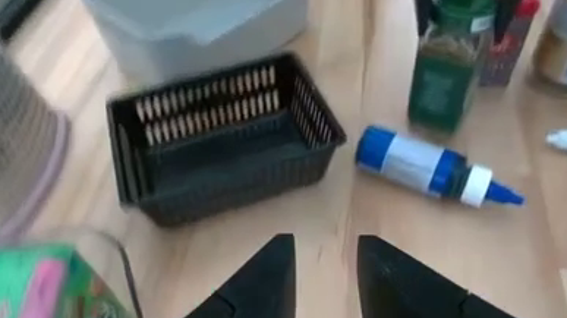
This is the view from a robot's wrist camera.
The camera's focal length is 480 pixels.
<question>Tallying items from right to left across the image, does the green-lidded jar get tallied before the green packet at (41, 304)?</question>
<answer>yes</answer>
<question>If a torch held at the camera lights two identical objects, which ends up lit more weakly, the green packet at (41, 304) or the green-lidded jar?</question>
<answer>the green-lidded jar</answer>
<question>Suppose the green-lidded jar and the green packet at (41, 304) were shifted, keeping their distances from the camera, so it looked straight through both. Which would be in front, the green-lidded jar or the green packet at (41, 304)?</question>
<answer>the green packet</answer>
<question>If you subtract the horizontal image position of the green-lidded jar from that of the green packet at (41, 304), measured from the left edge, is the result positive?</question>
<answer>no</answer>
